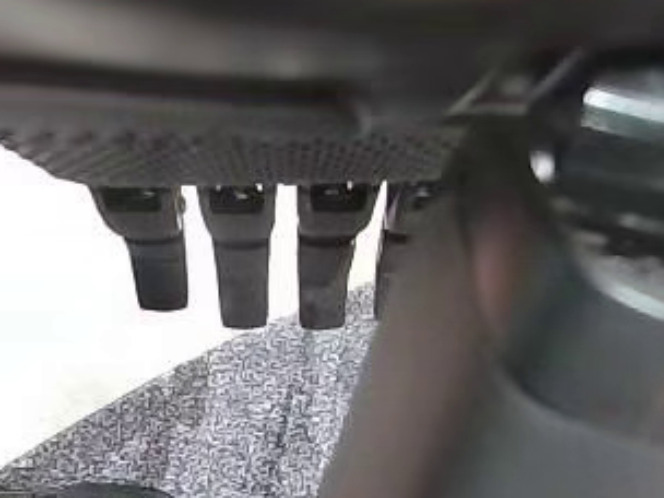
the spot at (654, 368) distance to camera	53 millimeters
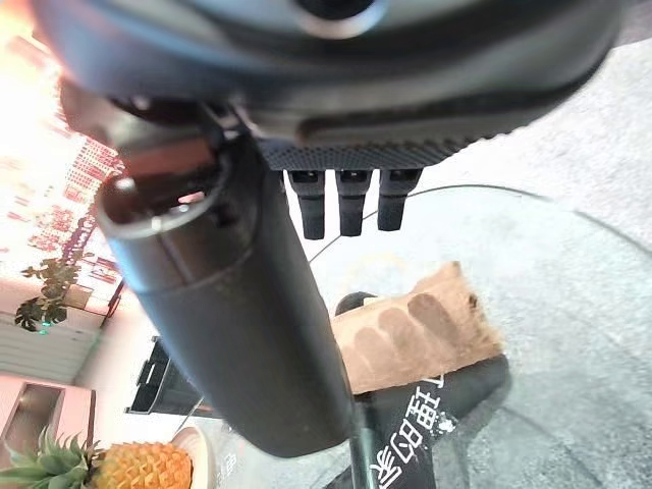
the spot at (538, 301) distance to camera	548 millimeters
